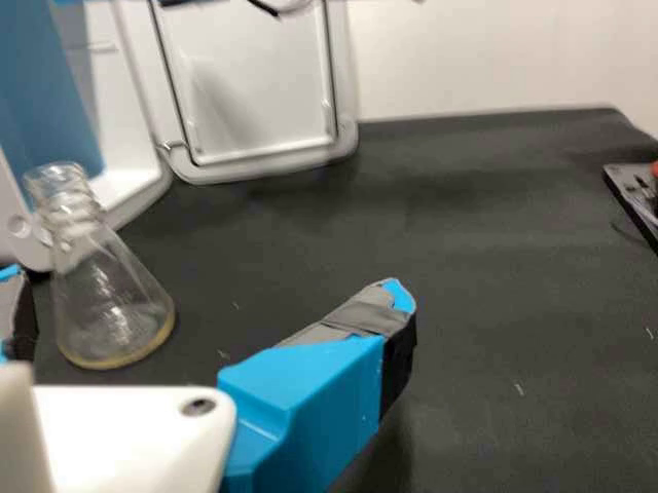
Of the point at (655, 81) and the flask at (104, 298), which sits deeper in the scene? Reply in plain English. That's the point at (655, 81).
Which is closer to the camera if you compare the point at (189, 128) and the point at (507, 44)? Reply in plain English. The closer one is the point at (189, 128).
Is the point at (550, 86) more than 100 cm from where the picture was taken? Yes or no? No.
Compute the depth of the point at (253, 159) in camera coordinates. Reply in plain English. Estimated at 64 cm.
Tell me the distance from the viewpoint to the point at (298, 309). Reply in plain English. Approximately 36 cm.
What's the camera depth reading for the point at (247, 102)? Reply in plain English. It's about 61 cm away.
